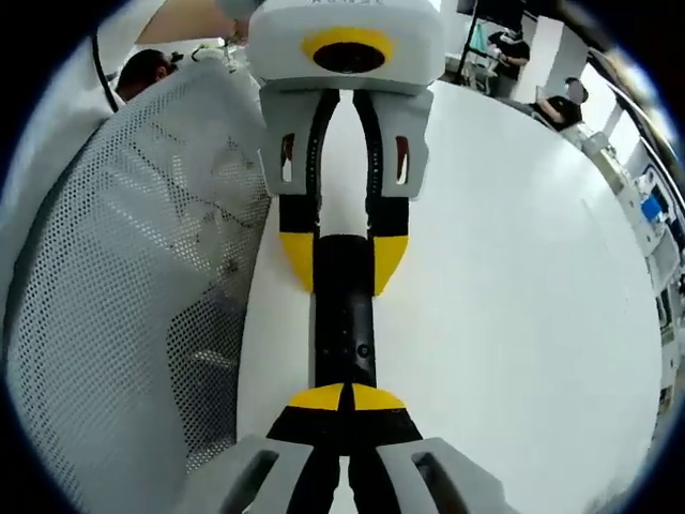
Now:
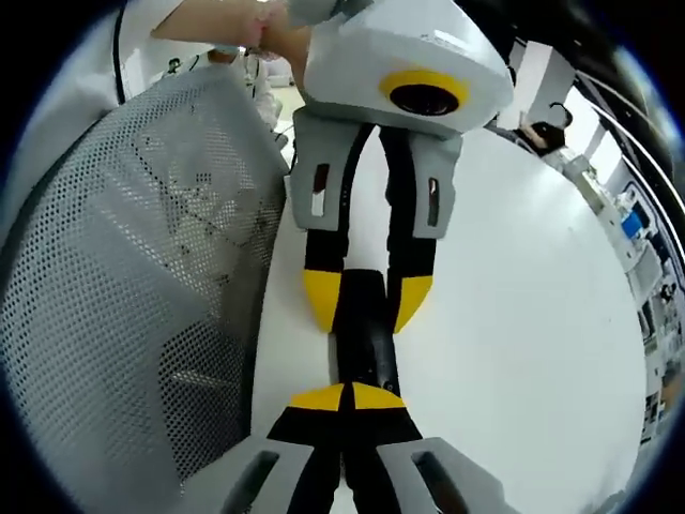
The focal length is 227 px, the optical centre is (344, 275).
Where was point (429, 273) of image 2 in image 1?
[404, 233]
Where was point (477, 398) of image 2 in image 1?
[468, 374]
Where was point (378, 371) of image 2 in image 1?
[354, 334]
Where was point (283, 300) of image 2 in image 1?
[270, 263]
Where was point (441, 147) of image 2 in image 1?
[409, 104]
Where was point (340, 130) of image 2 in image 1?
[302, 99]
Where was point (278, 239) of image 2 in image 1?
[272, 210]
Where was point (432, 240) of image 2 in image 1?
[404, 198]
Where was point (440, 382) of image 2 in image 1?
[425, 352]
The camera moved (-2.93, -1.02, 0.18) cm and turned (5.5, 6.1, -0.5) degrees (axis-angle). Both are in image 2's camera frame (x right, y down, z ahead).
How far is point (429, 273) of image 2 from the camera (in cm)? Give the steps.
Match in image 1: (404, 233)
Lens distortion: small
Corrected for the turn = (404, 233) rotated by (-5.5, -6.1, 0.5) degrees = (378, 256)
Disparity in x = 378 − 429 = -51 px
Pixels from centre = 378 − 344 = 34 px
Depth = (focal length × move right − pixels from centre × move ahead) ÷ disparity = (227 × (-2.93) − 34 × 0.18) ÷ (-51) = (-665.11 − 6.12) ÷ (-51) = -671.23 ÷ (-51) = 13.2 cm
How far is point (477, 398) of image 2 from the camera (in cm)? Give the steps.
Match in image 1: (468, 374)
Lens distortion: too large to triangulate
Estimated depth ≈ 13.6 cm
